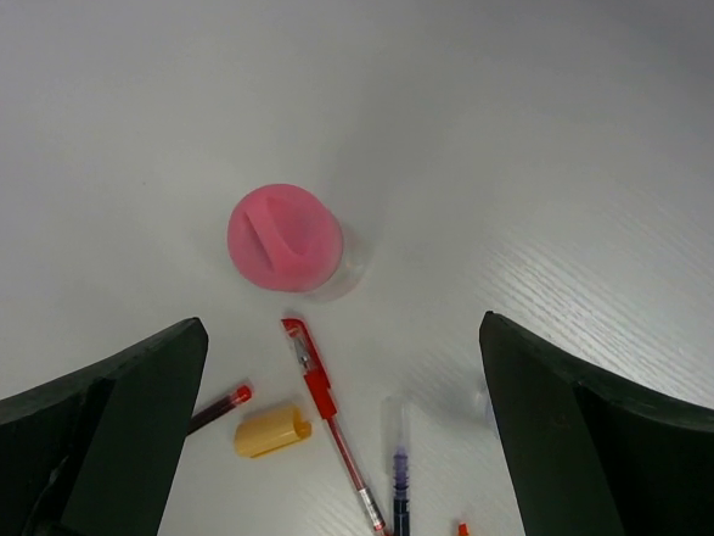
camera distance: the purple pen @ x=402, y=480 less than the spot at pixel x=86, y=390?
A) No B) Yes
A)
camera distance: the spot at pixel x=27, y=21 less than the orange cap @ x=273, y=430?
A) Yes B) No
B)
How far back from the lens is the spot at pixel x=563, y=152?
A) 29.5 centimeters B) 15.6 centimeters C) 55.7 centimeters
A)
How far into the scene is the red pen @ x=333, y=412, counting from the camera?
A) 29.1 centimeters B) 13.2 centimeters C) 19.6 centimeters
A)
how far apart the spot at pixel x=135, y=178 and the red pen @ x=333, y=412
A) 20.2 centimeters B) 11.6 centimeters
A)
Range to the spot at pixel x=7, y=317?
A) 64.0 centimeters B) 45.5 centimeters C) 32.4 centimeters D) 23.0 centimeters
C)
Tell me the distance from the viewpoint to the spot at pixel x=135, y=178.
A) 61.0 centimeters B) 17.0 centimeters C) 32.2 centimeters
C)
